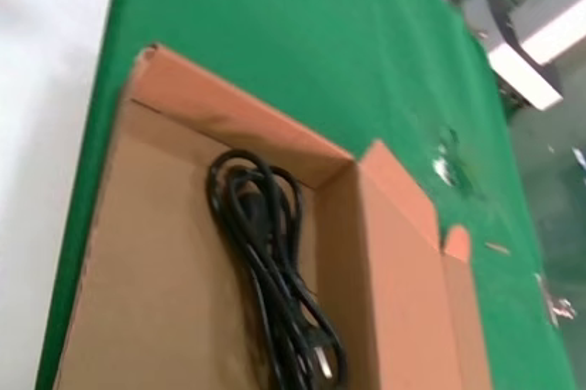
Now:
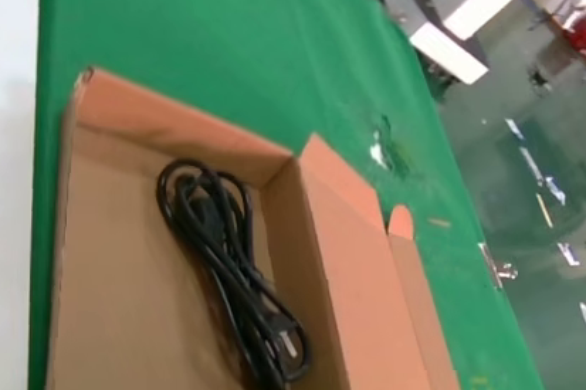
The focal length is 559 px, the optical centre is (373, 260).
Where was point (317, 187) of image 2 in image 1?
[374, 196]
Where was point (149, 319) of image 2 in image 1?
[179, 316]
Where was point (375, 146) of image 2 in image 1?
[439, 161]
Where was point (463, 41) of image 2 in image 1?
[539, 66]
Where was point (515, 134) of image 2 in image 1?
[582, 165]
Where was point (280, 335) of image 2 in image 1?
[315, 351]
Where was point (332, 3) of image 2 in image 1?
[413, 10]
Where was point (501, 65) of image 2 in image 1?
[575, 94]
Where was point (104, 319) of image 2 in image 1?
[131, 310]
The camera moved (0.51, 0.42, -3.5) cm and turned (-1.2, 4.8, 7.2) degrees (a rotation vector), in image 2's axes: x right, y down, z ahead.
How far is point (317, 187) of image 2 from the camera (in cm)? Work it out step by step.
In image 1: (374, 196)
Lens distortion: small
With the camera's turn undone = (374, 196) rotated by (1.2, -4.8, -7.2) degrees = (318, 187)
Disparity in x = 318 − 317 = 1 px, too small to triangulate
Estimated depth ≈ 50.4 cm
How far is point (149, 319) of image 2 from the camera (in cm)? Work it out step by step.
In image 1: (179, 316)
Lens distortion: small
With the camera's turn undone = (179, 316) rotated by (1.2, -4.8, -7.2) degrees = (134, 333)
Disparity in x = 134 − 149 = -15 px
Pixels from centre = 134 − 373 = -239 px
Depth = (focal length × move right − pixels from centre × move ahead) / disparity = (559 × 0.51 − (-239) × (-3.5)) / (-15) = (285.09 − 836.5) / (-15) = -551.41 / (-15) = 36.8 cm
